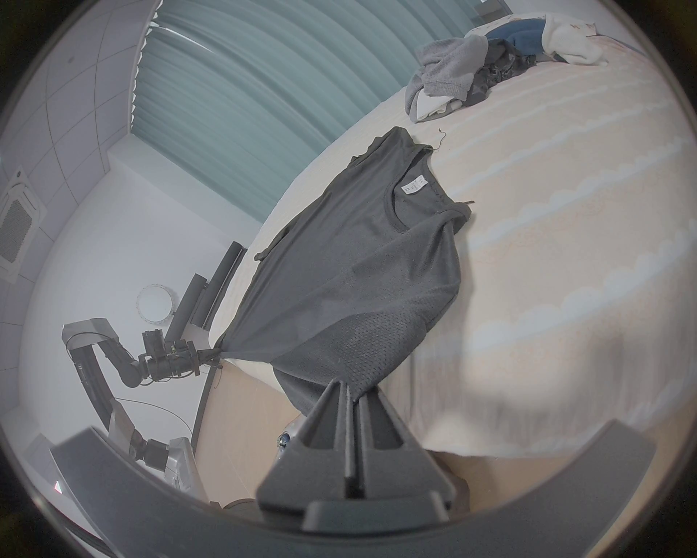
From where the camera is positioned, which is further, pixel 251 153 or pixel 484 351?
pixel 251 153

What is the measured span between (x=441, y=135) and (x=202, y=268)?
2.694 meters

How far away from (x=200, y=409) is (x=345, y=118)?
3.530 m

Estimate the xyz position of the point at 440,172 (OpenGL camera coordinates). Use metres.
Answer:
(0.117, 0.134, -0.202)

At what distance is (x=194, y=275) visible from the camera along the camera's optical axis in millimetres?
1908

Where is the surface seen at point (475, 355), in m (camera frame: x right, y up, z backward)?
(0.079, -0.047, -0.098)

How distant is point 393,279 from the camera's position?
0.171m

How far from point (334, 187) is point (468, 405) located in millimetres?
437

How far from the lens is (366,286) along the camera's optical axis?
19.4 centimetres

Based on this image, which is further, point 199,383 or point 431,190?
point 199,383

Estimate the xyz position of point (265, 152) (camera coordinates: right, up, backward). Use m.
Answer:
(-0.835, 1.284, -1.584)

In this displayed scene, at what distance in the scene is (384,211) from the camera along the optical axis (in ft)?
0.776

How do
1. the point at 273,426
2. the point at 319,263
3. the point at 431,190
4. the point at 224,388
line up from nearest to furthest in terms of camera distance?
1. the point at 431,190
2. the point at 319,263
3. the point at 273,426
4. the point at 224,388

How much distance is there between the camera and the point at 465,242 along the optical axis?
5.50 inches

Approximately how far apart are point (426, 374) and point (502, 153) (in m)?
0.232

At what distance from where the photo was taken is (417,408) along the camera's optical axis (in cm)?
10.8

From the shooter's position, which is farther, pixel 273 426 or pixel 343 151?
pixel 273 426

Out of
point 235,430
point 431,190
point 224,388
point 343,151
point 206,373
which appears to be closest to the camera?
point 431,190

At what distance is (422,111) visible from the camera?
0.933ft

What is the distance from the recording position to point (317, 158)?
1.237m

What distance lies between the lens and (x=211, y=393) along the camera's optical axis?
179.5cm

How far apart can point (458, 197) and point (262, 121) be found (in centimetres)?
197.2

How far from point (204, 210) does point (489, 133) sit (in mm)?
2854
